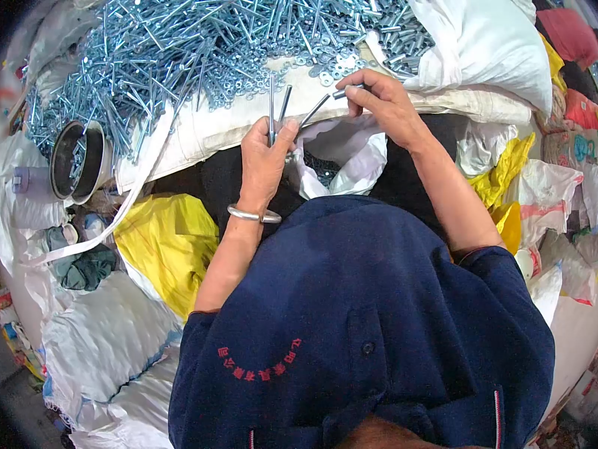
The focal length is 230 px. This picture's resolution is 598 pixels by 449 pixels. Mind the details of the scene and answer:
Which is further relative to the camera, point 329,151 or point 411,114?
point 329,151

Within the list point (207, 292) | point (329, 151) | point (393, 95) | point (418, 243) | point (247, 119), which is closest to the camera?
point (393, 95)

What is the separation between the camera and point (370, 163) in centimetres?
53.2

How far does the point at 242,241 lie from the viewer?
320 millimetres

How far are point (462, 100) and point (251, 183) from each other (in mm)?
467

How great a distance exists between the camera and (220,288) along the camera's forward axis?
319 millimetres

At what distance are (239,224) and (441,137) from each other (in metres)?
0.579

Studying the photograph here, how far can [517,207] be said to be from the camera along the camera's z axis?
0.424 meters

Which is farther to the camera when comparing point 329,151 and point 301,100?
point 329,151

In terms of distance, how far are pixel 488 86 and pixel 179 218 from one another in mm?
848

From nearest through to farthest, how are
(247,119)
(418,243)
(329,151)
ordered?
1. (418,243)
2. (247,119)
3. (329,151)

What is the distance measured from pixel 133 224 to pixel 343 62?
64.8cm

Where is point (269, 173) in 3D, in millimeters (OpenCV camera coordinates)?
(-39, -67, 299)

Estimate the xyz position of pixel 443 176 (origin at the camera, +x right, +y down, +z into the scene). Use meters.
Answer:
(0.191, -0.063, 0.257)

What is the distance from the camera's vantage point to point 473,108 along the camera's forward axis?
0.351 m

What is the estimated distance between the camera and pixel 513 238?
1.463 feet

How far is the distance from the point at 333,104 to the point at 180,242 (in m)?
0.428

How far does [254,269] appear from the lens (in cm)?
30.8

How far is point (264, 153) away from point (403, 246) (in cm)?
21.3

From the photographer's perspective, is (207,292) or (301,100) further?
(301,100)

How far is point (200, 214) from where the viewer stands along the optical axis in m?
0.568

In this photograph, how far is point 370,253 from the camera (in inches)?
10.05

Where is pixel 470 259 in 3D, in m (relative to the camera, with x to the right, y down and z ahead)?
(0.236, 0.049, 0.251)
